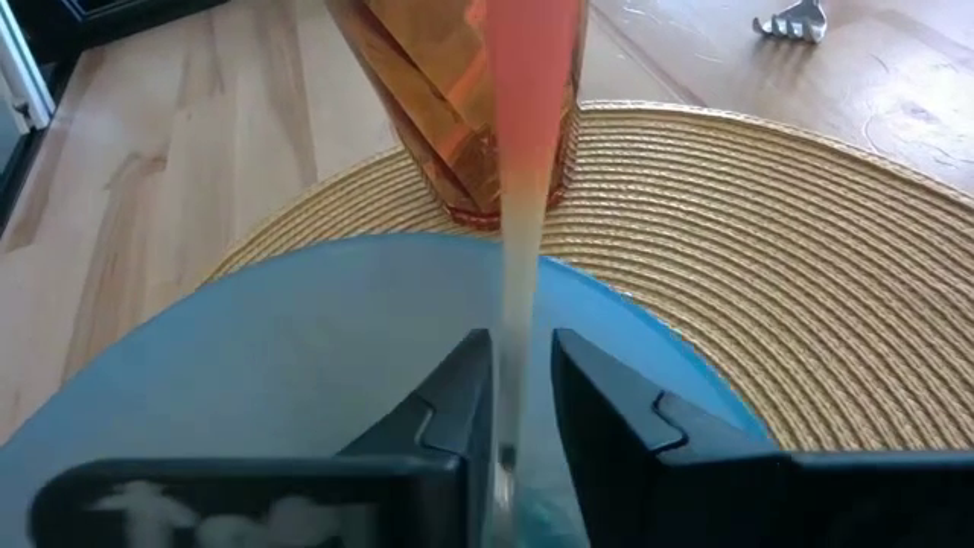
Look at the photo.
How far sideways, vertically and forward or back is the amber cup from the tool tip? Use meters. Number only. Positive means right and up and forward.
(-0.029, 0.067, 0.050)
